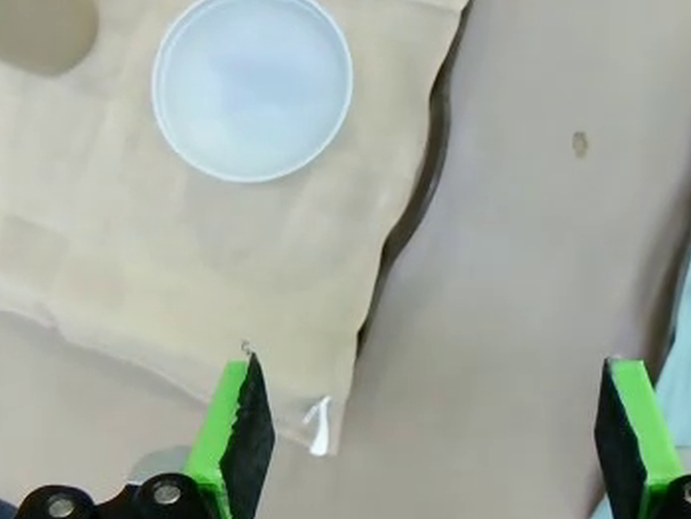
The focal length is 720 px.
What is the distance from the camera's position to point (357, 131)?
43.2cm

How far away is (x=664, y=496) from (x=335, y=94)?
0.352 m

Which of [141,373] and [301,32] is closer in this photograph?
[301,32]

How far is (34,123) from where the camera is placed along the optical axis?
45.5 cm

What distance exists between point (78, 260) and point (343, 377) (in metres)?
0.186

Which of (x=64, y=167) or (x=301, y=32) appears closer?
(x=301, y=32)

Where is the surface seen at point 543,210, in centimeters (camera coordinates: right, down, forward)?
(12.2, -2.9, 43.4)

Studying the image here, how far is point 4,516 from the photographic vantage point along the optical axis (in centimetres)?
58.6

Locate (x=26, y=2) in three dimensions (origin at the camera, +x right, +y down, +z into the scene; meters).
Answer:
(-0.181, -0.138, 0.358)

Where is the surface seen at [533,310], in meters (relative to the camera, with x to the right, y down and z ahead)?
(0.116, 0.032, 0.435)

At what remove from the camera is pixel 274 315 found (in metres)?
0.432

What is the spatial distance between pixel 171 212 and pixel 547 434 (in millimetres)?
275

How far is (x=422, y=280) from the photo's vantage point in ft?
1.445

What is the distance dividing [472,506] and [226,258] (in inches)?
8.65

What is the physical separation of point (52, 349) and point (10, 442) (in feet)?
0.259

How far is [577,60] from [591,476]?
26.9 centimetres

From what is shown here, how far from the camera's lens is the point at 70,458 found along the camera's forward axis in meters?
0.461

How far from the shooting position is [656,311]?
429 millimetres

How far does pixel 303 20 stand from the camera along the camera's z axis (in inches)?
16.01

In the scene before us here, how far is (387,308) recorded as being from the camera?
1.451 ft
